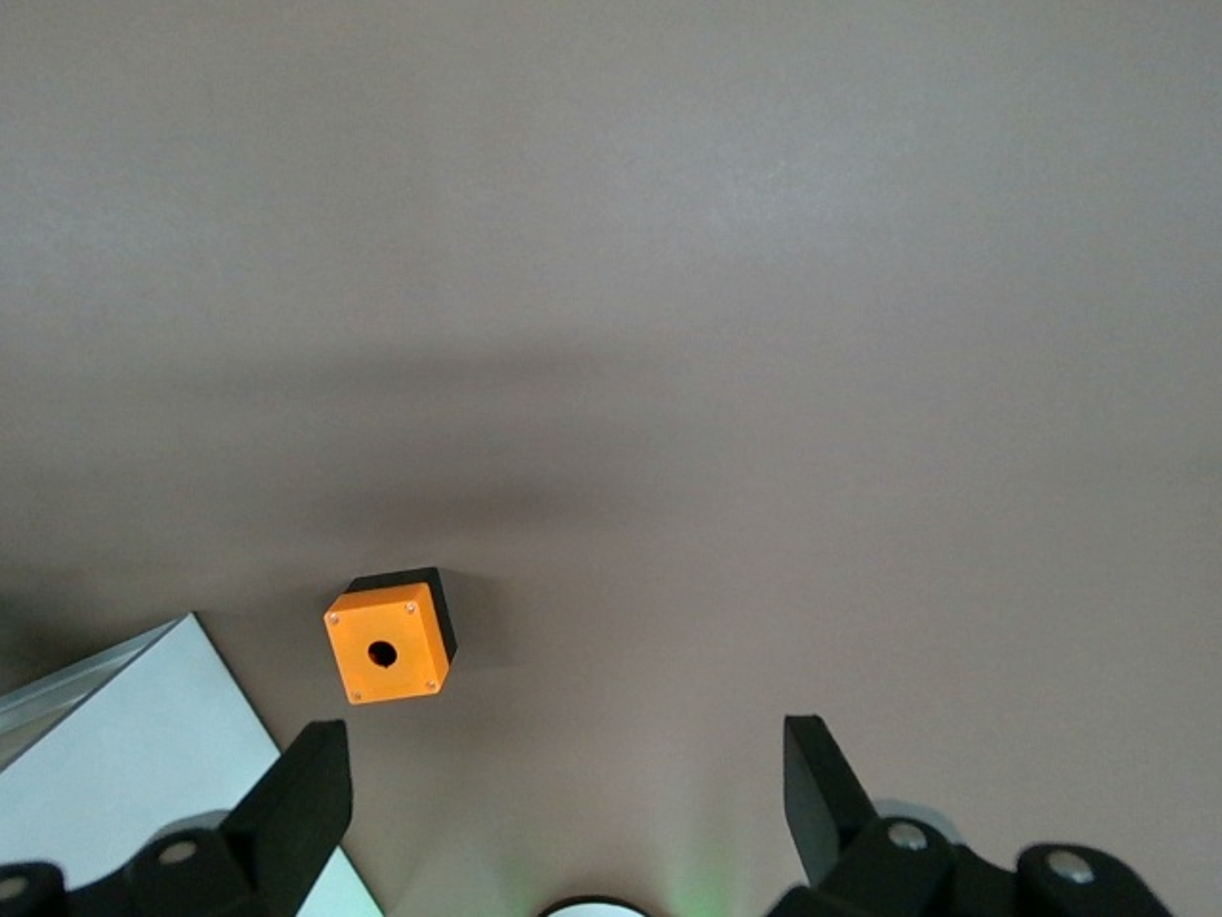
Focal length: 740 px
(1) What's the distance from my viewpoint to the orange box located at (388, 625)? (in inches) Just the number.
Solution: 21.2
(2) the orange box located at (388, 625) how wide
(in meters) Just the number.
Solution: 0.089
